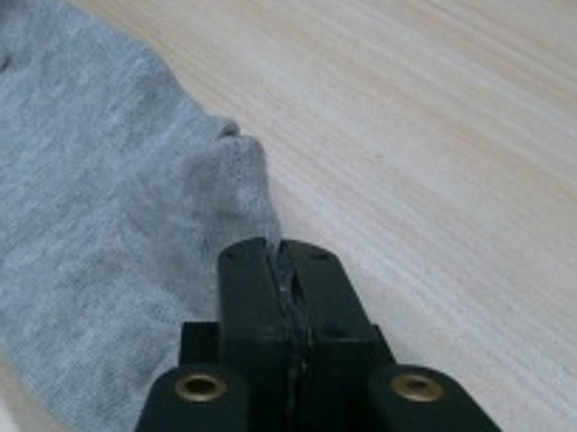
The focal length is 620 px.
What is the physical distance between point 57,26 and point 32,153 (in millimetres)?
44

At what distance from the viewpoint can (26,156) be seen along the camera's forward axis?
17.3 centimetres

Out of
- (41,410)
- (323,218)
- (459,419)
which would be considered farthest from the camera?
(323,218)

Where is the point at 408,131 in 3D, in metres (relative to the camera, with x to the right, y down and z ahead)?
(0.034, -0.024, 0.186)

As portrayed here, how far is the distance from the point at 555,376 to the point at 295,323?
91mm

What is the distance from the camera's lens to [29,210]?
16.5 centimetres

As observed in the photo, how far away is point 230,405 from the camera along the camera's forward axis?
0.214ft

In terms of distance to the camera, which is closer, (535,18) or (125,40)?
(125,40)

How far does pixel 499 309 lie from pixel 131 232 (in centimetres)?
9.4

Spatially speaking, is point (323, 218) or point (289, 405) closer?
point (289, 405)

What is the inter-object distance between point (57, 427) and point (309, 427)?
0.275 feet

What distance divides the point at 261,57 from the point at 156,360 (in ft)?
0.366

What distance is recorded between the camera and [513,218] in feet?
0.553

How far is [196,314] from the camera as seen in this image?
0.464 feet

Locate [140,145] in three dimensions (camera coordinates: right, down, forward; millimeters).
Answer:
(-42, -20, 172)

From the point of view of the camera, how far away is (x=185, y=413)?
63mm

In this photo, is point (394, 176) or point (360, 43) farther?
point (360, 43)

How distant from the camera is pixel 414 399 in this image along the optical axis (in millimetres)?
69

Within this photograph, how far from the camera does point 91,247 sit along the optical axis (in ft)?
0.519

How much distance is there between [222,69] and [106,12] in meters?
0.054

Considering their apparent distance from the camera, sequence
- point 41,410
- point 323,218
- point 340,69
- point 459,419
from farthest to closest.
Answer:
1. point 340,69
2. point 323,218
3. point 41,410
4. point 459,419

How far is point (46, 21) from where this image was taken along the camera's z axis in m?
0.189

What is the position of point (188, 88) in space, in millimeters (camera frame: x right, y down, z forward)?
(-33, -41, 198)
